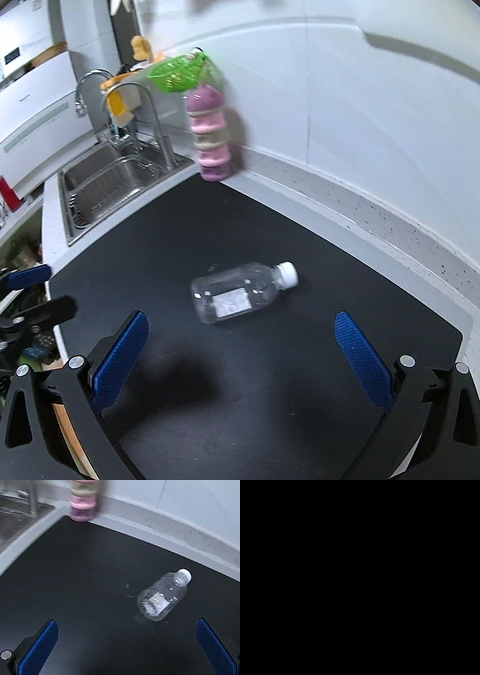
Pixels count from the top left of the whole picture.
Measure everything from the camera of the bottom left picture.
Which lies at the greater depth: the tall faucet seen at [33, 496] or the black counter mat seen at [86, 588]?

The tall faucet

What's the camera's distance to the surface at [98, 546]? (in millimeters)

393 millimeters

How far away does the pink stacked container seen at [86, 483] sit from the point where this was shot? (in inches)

14.2 inches

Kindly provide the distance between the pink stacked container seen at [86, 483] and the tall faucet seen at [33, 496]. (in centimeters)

18.6 centimeters

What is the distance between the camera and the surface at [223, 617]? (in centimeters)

31.8 centimeters

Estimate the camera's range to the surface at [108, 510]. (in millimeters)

485 millimeters

